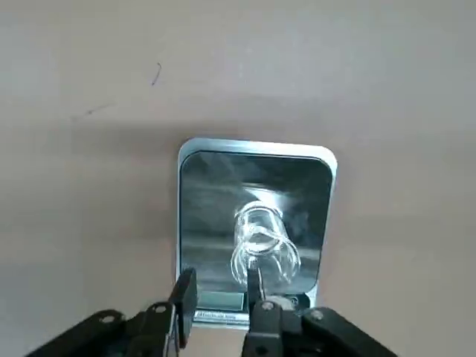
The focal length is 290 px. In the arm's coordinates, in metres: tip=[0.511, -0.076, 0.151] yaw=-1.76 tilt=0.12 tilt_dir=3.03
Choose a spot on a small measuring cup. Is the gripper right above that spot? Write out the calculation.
Small measuring cup: at (265, 249)
Spot straight below the gripper: (228, 208)
Offset right in the image ≈ 0.033 m
Offset up in the image ≈ -0.036 m
Image right, in the arm's axes = (cos(yaw), sin(yaw)) = (cos(-1.76), sin(-1.76)) = (-0.188, -0.982)
Image up, in the arm's axes = (-sin(yaw), cos(yaw)) = (0.982, -0.188)
Move = offset right * image right + offset up * image up = 0.033 * (-0.188, -0.982) + (-0.036) * (0.982, -0.188) = (-0.042, -0.026) m
Target = tip + move = (0.511, -0.076) + (-0.042, -0.026) = (0.469, -0.102) m
Length of the move = sqrt((-0.042)^2 + (-0.026)^2) = 0.049 m
Lined up (within 0.02 m)? 0.049 >= 0.02, so no
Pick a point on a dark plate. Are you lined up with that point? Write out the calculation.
Dark plate: at (208, 193)
Spot straight below the gripper: (228, 208)
Offset right in the image ≈ -0.018 m
Offset up in the image ≈ 0.015 m
Image right, in the arm's axes = (cos(yaw), sin(yaw)) = (cos(-1.76), sin(-1.76)) = (-0.188, -0.982)
Image up, in the arm's axes = (-sin(yaw), cos(yaw)) = (0.982, -0.188)
Move = offset right * image right + offset up * image up = -0.018 * (-0.188, -0.982) + 0.015 * (0.982, -0.188) = (0.018, 0.015) m
Target = tip + move = (0.511, -0.076) + (0.018, 0.015) = (0.529, -0.061) m
Length of the move = sqrt(0.018^2 + 0.015^2) = 0.023 m
Lined up (within 0.02 m)? 0.023 >= 0.02, so no
